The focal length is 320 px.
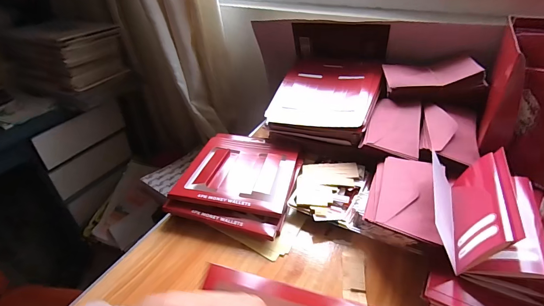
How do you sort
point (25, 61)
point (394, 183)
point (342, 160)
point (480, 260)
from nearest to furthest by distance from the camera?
point (480, 260), point (394, 183), point (342, 160), point (25, 61)

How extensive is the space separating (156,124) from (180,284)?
0.992 meters

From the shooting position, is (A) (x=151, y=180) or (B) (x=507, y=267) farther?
(A) (x=151, y=180)

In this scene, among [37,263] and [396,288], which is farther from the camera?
[37,263]

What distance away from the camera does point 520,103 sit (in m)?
0.525

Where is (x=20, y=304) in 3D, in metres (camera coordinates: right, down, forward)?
(-0.634, 0.383, 0.805)

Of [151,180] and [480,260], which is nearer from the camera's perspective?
[480,260]

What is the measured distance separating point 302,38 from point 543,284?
2.238ft

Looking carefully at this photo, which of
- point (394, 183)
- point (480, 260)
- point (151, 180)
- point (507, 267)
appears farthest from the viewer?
point (151, 180)

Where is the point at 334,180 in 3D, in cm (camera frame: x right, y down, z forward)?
(11.2, 4.9, 57.3)

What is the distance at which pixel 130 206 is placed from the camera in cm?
116.1

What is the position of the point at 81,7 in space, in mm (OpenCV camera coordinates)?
(-708, -539, 1182)

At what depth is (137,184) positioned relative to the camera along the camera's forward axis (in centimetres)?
118.0

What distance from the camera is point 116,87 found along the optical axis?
1123 millimetres

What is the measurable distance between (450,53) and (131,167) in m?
1.078

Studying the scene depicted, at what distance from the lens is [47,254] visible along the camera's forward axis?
1.175m

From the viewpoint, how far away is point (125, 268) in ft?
1.555

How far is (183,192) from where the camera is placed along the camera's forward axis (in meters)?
0.539

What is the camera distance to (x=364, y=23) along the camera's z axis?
0.762 meters

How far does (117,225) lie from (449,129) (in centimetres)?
108.2

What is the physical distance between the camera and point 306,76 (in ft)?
2.514

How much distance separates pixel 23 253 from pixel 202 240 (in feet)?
3.146

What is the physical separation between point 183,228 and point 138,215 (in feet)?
2.377
